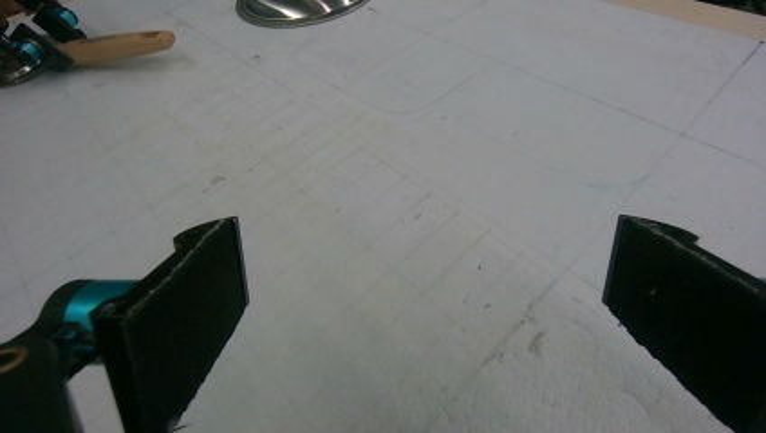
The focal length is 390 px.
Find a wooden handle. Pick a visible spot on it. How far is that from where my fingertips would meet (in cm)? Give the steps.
Where the fingertips would meet: pixel (413, 239), depth ≈ 11.2 cm
Wooden handle: pixel (123, 46), depth ≈ 32.9 cm
Forward = object depth - fingertip depth = 32.9 - 11.2 = 21.7 cm
Right of the fingertips ≈ -22.8 cm
Down from the fingertips ≈ -15.1 cm
Distance = √(forward² + right² + down²) = √(21.7² + (-22.8)² + (-15.1)²) = 34.9 cm
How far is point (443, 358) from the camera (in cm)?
16.2
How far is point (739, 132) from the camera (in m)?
0.22
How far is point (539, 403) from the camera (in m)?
0.15
